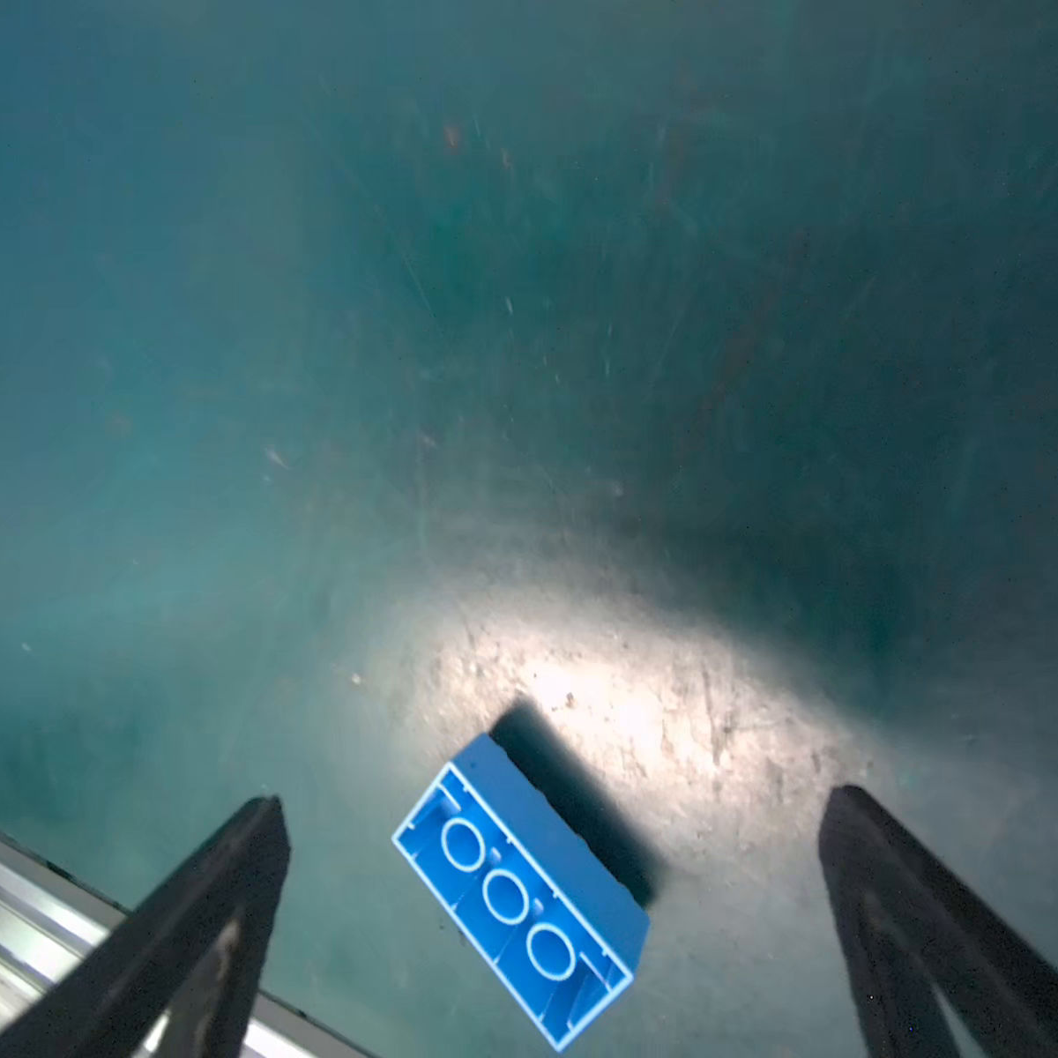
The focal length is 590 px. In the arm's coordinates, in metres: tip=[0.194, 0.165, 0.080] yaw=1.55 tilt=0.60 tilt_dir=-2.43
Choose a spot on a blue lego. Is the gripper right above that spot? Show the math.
Blue lego: pixel (519, 879)
Where the gripper would land: (632, 685)
Error right in the picture ≈ -0.023 m
Error up in the picture ≈ -0.041 m
Picture right, in the arm's axes = (cos(yaw), sin(yaw)) = (cos(1.55), sin(1.55)) = (0.021, 1.000)
Picture up, in the arm's axes = (-sin(yaw), cos(yaw)) = (-1.000, 0.021)
Move = error right × picture right + error up × picture up = -0.023 × (0.021, 1.000) + (-0.041) × (-1.000, 0.021) = (0.041, -0.024) m
Goal = tip + move = (0.194, 0.165) + (0.041, -0.024) = (0.235, 0.141) m
Distance to move = √(0.041² + (-0.024)²) = 0.048 m
Lined up (within 0.02 m)? 0.048 ≥ 0.02, so no
